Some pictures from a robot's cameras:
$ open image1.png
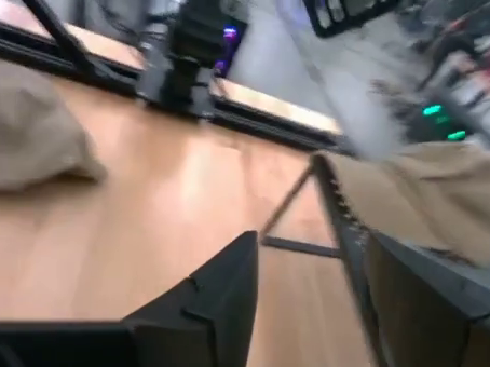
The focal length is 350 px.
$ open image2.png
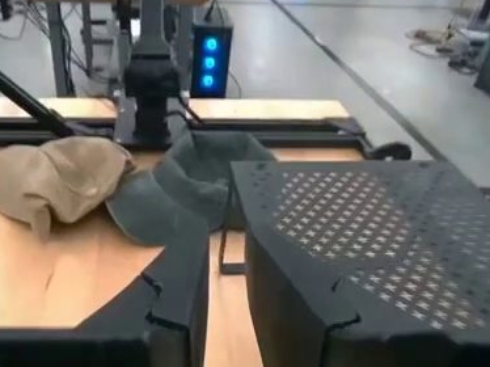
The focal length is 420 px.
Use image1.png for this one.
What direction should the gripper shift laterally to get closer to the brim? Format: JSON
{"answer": "right"}
